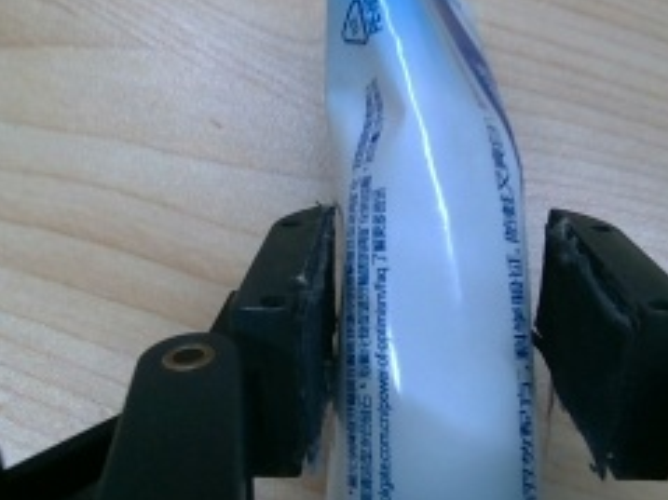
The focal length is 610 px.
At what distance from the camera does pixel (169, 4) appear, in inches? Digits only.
5.5
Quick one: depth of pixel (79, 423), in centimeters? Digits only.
12.0
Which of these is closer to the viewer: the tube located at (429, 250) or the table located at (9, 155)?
tube
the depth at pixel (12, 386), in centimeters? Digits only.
12.2
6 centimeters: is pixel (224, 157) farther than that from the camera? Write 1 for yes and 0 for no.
1
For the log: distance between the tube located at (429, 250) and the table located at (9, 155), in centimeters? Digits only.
9.8
